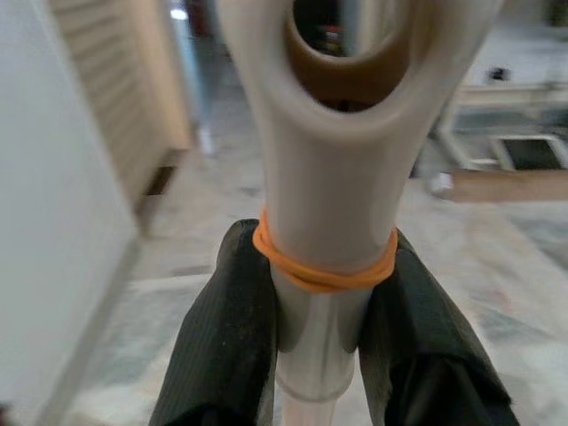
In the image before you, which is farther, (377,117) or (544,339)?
(544,339)

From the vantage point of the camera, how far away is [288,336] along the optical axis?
76 millimetres

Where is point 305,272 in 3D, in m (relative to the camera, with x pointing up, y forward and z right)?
(-0.011, 0.062, 0.003)

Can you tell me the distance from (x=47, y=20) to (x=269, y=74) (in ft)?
3.289

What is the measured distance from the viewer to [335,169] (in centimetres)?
7.8

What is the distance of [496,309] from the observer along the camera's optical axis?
956mm

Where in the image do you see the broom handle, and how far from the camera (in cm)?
(333, 177), 7.9 cm

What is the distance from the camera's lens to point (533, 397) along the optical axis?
0.796 m

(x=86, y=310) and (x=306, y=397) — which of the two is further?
(x=86, y=310)

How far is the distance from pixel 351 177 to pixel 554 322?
1.110 meters

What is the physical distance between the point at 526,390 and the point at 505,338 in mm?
120

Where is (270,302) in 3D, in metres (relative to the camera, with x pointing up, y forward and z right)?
(-0.016, 0.066, -0.003)

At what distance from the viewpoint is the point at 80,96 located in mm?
898

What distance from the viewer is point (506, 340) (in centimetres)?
88.7

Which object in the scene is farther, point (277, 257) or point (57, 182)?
point (57, 182)

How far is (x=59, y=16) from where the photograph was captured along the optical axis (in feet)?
3.278

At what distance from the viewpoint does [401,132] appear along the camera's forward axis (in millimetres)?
74

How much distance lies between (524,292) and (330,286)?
115.5 centimetres
